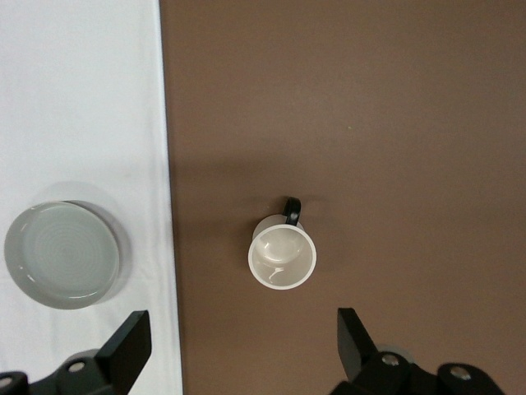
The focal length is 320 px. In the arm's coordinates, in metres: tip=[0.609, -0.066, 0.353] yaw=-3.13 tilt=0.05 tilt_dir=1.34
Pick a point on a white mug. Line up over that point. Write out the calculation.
White mug: at (282, 256)
Going straight down, the gripper lands at: (259, 199)
Error right in the image ≈ 0.037 m
Error up in the image ≈ -0.096 m
Image right, in the arm's axes = (cos(yaw), sin(yaw)) = (cos(-3.13), sin(-3.13)) = (-1.000, -0.012)
Image up, in the arm's axes = (-sin(yaw), cos(yaw)) = (0.012, -1.000)
Move = error right × image right + error up × image up = 0.037 × (-1.000, -0.012) + (-0.096) × (0.012, -1.000) = (-0.038, 0.096) m
Goal = tip + move = (0.609, -0.066) + (-0.038, 0.096) = (0.571, 0.030) m
Distance to move = √((-0.038)² + 0.096²) = 0.103 m
Lined up to begin with (within 0.02 m)? 0.103 ≥ 0.02, so no
